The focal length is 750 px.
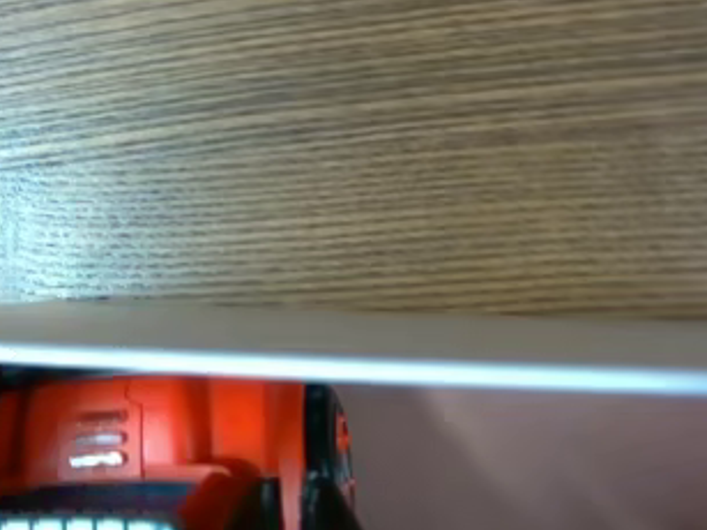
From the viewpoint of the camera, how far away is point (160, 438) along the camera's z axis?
0.345 feet

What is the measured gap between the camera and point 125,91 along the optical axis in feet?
0.520

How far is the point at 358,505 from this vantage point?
0.487 feet

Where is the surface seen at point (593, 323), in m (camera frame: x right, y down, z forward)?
(0.042, 0.010, 0.136)

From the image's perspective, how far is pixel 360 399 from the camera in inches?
5.85

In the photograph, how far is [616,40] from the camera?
14.7 centimetres

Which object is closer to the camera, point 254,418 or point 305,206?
point 254,418

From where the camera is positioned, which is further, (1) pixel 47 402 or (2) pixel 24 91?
(2) pixel 24 91

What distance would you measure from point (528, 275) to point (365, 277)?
0.032 m

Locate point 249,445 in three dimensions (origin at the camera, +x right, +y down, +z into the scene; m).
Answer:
(-0.015, 0.026, 0.107)

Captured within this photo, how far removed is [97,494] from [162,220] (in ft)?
0.234

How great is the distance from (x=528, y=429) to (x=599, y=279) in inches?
1.25

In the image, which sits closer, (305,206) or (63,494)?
(63,494)

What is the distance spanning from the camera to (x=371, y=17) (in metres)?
0.153

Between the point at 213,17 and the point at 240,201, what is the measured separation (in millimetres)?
40

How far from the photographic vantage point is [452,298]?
0.150m

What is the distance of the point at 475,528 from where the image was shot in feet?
0.480

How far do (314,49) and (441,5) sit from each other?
0.089 ft

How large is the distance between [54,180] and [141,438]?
7.9 cm

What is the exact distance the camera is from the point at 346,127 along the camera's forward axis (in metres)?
0.153

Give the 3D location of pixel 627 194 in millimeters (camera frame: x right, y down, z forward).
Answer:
(52, -13, 146)
